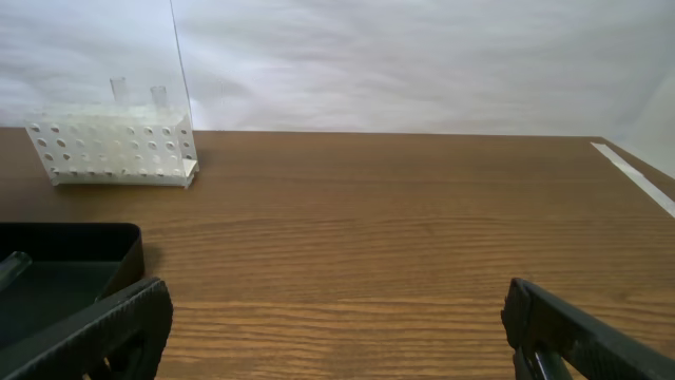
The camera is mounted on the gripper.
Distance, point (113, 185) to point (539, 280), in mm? 517
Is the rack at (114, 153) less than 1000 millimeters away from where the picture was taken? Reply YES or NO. YES
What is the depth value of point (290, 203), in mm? 433
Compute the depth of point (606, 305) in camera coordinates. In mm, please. 316
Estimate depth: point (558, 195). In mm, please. 476
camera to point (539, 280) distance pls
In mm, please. 339
